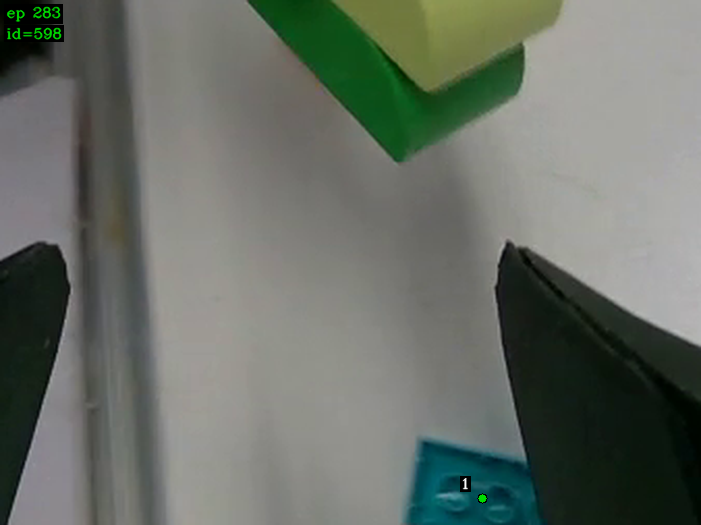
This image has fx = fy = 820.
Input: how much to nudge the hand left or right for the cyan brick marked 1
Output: 64 millimeters right
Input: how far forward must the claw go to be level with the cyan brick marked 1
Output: About 9 millimeters
